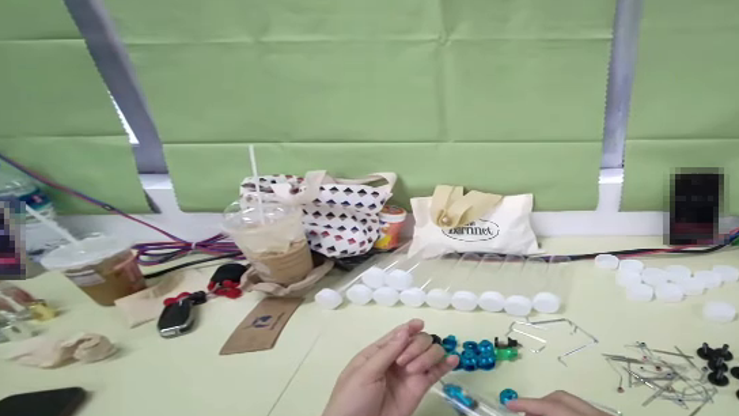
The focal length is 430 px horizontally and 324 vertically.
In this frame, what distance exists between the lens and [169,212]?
902 millimetres

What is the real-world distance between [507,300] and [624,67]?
0.475 m

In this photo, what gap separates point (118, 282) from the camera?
2.370 ft

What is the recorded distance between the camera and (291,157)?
2.494ft

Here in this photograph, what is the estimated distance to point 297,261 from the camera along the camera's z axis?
65.3cm

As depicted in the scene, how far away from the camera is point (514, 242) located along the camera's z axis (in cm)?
64.7

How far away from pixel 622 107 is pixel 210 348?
71.5cm

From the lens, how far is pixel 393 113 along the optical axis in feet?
2.170

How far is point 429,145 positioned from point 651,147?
13.45 inches

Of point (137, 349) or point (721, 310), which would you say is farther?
point (137, 349)

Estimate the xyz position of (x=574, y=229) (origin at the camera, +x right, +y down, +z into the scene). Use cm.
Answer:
(32.2, 4.6, 63.3)

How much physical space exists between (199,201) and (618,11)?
758 millimetres

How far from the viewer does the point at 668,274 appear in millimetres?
524

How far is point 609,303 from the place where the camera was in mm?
502

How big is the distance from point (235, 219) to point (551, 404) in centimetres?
46.0

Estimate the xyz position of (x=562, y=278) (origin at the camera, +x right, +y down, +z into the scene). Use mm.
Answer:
(267, 133, 561)

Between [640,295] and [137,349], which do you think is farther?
[137,349]

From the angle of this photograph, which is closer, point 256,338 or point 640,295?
point 640,295

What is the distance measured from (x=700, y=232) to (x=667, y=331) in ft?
0.976

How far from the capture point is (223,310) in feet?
2.208

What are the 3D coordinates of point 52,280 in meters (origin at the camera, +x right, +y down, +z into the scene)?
(-0.424, 0.135, 0.760)
